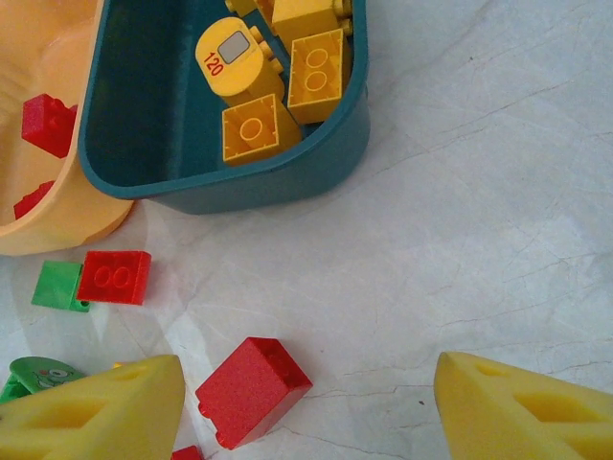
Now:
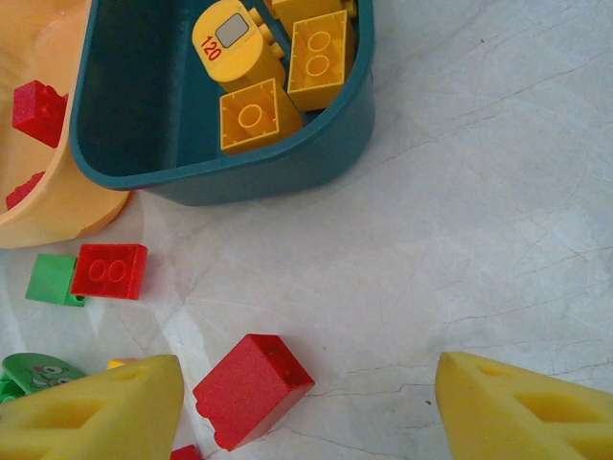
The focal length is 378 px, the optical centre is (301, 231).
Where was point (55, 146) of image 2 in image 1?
[62, 156]
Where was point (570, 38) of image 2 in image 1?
[553, 57]
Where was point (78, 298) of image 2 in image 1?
[83, 304]
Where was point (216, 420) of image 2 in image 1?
[218, 420]
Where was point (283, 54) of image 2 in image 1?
[283, 69]
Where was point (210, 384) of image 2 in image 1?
[211, 386]
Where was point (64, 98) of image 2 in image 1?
[71, 110]
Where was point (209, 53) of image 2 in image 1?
[211, 68]
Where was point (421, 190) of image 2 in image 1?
[414, 199]
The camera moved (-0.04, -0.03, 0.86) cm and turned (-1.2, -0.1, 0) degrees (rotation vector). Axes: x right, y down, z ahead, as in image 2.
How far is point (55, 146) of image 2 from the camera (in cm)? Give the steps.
In image 1: (62, 156)
Lens distortion: small
With the camera's turn undone = (62, 156) rotated by (1.2, 0.1, 0) degrees = (62, 148)
Shift in x = 62 − 55 = 7 px, too small to triangulate
Depth ≈ 27.2 cm
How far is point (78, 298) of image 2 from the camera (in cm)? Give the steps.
In image 1: (83, 304)
Lens distortion: small
With the camera's turn undone = (83, 304) rotated by (1.2, 0.1, 0) degrees = (85, 296)
Shift in x = 85 − 78 = 7 px, too small to triangulate
Depth ≈ 24.4 cm
